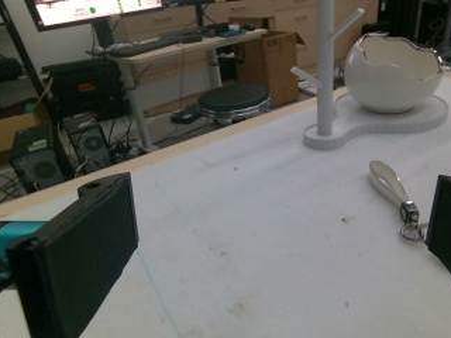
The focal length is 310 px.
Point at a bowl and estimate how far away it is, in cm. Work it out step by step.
Location: (392, 68)
Edge pixels: (346, 67), (439, 83)
Apparent size = sqrt((439 - 346)^2 + (83 - 67)^2) = 94 px
Actual size ≈ 12.6 cm
Distance = focal length * actual size / apparent size = 310 * 12.6 / 94 = 41.6 cm
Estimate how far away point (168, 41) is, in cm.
154.1
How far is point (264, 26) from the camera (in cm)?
246.1
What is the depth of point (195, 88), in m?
2.149
